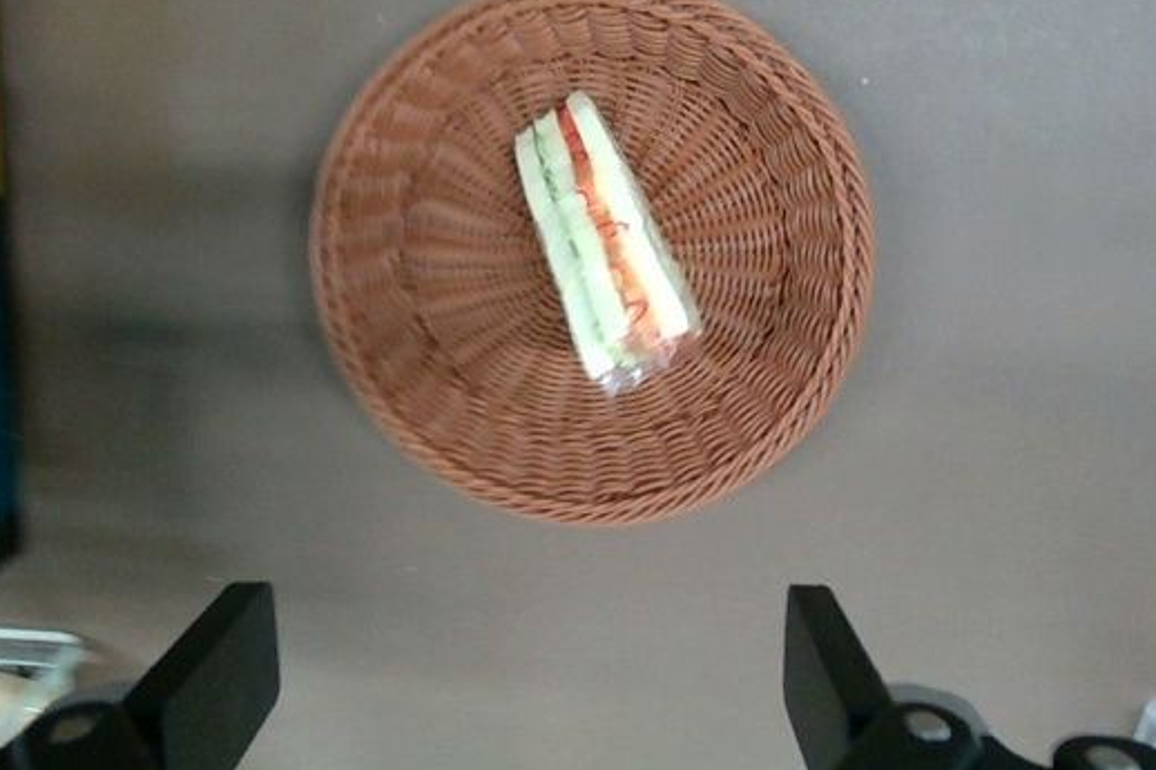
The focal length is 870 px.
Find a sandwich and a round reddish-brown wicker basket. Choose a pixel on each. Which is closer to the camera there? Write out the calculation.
Sandwich: at (603, 242), depth ~ 40.7 cm
Round reddish-brown wicker basket: at (396, 333), depth ~ 49.7 cm
Comparison: 40.7 < 49.7
Closer: sandwich
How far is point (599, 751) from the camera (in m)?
0.599
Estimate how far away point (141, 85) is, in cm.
48.4
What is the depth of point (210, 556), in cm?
56.8
